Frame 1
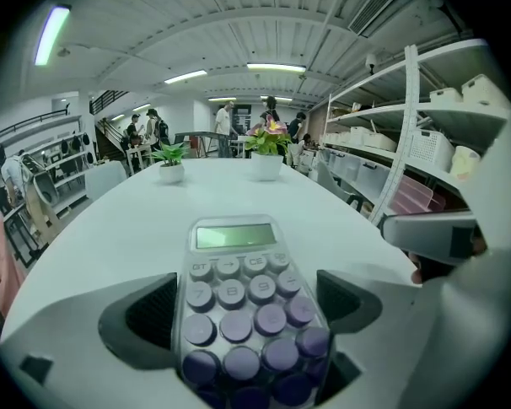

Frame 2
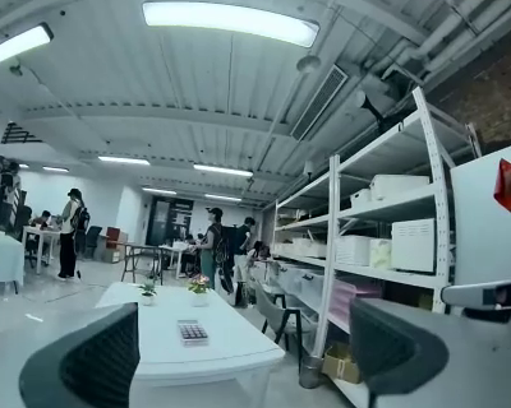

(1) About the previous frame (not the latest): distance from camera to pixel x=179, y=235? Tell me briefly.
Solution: It's roughly 14.1 centimetres from the lens.
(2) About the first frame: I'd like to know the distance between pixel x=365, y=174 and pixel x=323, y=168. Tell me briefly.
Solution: 57.2 centimetres
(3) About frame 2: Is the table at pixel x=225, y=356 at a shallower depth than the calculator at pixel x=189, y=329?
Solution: yes
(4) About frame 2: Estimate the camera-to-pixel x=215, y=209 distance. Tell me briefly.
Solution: The camera is 294.8 centimetres from pixel x=215, y=209.
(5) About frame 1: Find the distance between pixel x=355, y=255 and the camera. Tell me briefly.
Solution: Roughly 13.5 centimetres.
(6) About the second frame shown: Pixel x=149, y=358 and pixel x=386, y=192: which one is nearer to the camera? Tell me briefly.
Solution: Pixel x=149, y=358.
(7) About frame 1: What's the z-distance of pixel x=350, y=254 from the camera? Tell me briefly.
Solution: It's about 13.7 centimetres away.
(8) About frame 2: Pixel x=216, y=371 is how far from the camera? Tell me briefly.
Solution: 40.7 centimetres from the camera.
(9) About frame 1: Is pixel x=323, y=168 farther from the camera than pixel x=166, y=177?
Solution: yes
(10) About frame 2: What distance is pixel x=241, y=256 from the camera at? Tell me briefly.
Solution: Somewhere near 419.4 centimetres.
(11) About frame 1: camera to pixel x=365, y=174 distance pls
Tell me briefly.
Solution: Roughly 106.8 centimetres.
